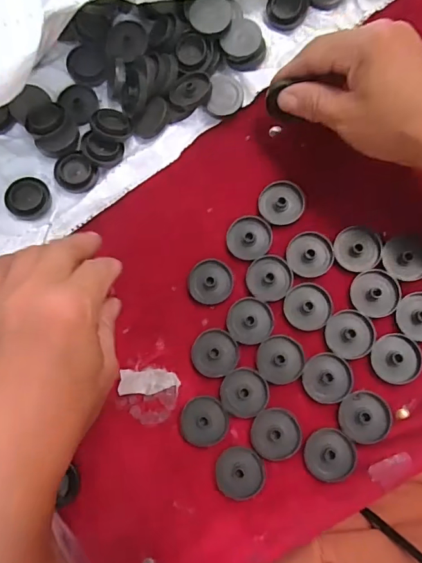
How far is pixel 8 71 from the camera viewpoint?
24.1cm

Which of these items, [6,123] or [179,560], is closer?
[179,560]

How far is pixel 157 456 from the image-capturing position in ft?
0.990

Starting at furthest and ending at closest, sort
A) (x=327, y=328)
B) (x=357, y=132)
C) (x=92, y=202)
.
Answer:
(x=92, y=202), (x=327, y=328), (x=357, y=132)

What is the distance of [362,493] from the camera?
28.1 centimetres

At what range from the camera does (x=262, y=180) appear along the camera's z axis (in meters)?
0.328

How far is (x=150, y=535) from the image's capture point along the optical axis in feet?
0.950

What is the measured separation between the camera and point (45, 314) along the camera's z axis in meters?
0.215

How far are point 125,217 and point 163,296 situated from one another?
70mm

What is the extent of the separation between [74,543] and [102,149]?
0.282 metres

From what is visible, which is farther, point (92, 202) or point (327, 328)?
point (92, 202)

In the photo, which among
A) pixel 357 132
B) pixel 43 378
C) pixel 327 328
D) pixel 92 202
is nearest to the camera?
pixel 43 378

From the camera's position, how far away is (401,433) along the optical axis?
0.288m

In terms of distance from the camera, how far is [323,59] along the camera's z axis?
266mm

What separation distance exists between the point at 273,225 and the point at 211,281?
0.203 feet

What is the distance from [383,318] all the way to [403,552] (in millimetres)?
152

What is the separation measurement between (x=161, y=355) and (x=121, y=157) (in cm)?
15.6

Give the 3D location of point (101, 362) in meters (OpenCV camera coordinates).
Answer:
(-0.057, 0.042, 0.225)

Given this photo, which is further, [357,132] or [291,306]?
[291,306]

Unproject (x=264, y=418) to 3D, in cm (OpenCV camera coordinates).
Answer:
(3.7, 9.3, 29.5)

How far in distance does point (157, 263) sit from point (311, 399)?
149mm

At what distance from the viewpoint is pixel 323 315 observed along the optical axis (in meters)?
0.303

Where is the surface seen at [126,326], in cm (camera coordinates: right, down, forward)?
(-6.3, 3.3, 32.2)
